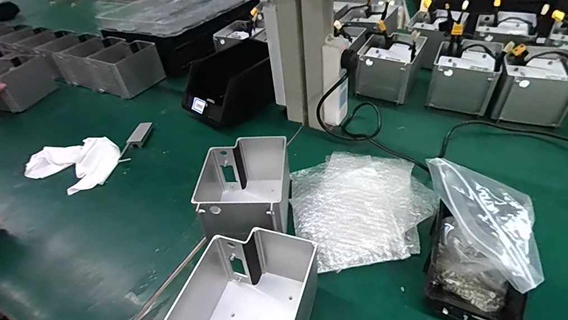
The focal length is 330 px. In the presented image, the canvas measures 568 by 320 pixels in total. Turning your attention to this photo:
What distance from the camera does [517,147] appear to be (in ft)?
2.094

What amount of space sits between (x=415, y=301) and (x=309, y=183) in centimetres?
24.6

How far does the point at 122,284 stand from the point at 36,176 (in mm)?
374

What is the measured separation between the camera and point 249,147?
57.2cm

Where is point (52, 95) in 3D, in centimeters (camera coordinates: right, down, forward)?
(-66.7, -18.5, 94.1)

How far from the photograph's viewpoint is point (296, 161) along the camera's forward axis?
0.653 m

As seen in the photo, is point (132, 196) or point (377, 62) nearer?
point (132, 196)

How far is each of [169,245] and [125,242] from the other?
80 millimetres

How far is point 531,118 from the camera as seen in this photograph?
0.668 meters

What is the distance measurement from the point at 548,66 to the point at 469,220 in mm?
551

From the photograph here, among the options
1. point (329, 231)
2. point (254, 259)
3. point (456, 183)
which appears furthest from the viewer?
point (329, 231)

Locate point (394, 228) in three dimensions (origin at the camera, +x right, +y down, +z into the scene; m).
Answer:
(0.167, 0.103, 0.491)

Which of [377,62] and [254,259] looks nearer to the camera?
[254,259]

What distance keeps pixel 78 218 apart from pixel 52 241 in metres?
0.054

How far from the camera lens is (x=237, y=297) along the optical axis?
1.485 feet

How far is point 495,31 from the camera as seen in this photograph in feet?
2.674

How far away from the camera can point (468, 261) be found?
0.394 m

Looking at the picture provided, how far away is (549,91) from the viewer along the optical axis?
0.631m

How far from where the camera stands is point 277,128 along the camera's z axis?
74.7 cm

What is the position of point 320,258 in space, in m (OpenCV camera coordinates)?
(0.054, 0.145, 0.478)

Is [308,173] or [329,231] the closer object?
[329,231]

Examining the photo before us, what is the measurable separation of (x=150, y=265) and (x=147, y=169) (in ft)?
0.788

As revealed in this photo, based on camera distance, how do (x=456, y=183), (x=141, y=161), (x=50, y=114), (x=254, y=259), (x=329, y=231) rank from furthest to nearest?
(x=50, y=114)
(x=141, y=161)
(x=329, y=231)
(x=254, y=259)
(x=456, y=183)
